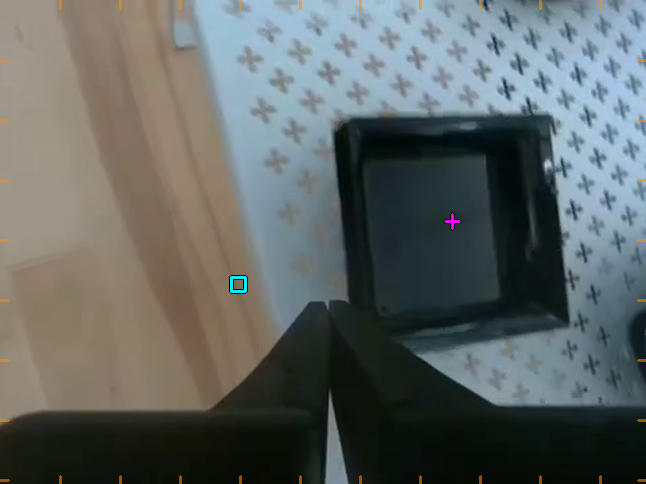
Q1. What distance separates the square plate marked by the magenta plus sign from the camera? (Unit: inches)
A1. 6.0

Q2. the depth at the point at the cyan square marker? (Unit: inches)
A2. 10.5

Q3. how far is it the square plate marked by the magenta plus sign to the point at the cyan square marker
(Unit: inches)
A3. 6.0

